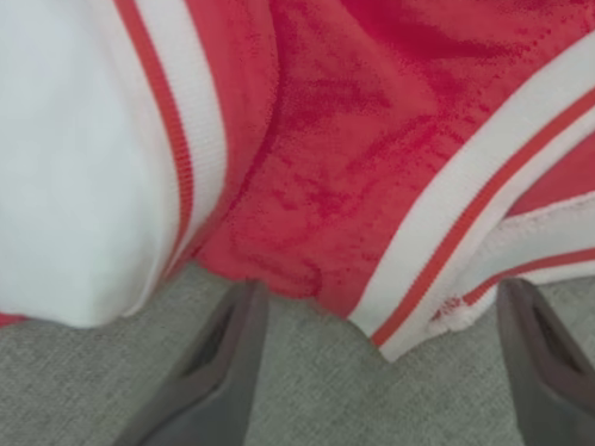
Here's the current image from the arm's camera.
Operator: How far from the camera would you say pixel (549, 416) is (centimeters)? Roughly is fine. Number only.
Robot: 8
Operator: How far from the camera would you say pixel (570, 316) is (centimeters)? Roughly is fine. Number only.
Robot: 14
Operator: How far from the camera would you say pixel (425, 119) is (centimeters)? Roughly is fine. Number only.
Robot: 13
Operator: How far from the camera would you say pixel (361, 373) is (centimeters)? Roughly is fine. Number only.
Robot: 14
